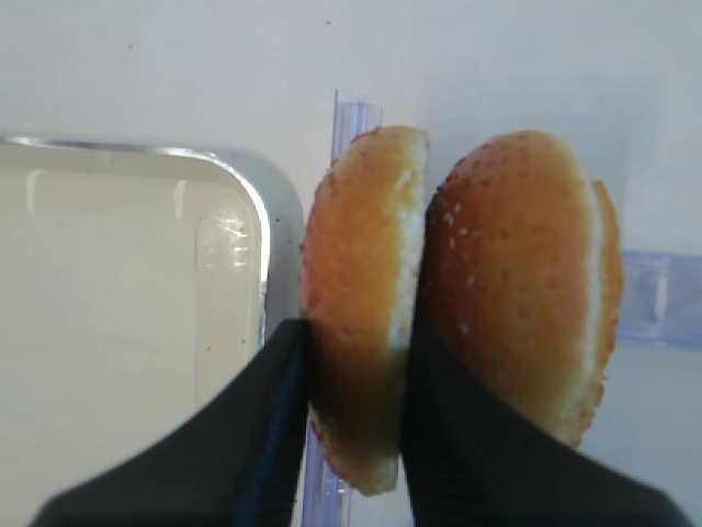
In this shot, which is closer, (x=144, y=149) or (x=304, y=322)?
(x=304, y=322)

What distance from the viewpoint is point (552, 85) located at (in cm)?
19.7

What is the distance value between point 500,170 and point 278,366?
0.225 feet

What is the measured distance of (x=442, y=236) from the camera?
13.1 centimetres

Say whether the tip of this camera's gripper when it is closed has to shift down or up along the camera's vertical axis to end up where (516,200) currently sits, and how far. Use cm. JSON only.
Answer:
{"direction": "up", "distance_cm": 3.5}

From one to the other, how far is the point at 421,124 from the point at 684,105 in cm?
9.4

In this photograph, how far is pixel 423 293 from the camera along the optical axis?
0.436ft

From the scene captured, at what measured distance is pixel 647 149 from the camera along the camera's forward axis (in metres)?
0.196

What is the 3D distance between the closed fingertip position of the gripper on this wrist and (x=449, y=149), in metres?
0.107

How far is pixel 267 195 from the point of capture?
0.686ft

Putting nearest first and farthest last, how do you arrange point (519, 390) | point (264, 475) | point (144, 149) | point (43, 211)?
1. point (264, 475)
2. point (519, 390)
3. point (144, 149)
4. point (43, 211)

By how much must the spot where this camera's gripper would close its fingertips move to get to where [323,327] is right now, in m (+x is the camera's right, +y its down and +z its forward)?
(-0.006, -0.009, -0.015)

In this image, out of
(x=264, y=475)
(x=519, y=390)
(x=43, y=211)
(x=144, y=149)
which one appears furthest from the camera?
(x=43, y=211)

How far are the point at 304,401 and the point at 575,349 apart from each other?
0.181 ft

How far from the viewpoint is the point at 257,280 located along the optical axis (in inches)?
8.26

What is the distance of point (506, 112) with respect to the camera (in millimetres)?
199

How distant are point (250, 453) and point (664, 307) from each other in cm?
18.4

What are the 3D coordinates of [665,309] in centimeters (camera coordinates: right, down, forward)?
(11.6, 2.3, 20.1)

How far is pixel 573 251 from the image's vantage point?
0.108m

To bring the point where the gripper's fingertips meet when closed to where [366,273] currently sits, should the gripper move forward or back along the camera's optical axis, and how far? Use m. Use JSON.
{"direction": "back", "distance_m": 0.020}

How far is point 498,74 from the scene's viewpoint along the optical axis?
7.80 inches

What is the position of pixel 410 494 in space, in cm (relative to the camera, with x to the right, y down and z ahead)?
(1.1, 4.9, 10.6)

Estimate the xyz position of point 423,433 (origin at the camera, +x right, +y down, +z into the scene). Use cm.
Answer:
(1.2, 3.1, 9.0)

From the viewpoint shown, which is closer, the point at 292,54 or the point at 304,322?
the point at 304,322

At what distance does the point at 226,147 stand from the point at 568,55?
132 mm

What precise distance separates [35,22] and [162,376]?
5.77 inches
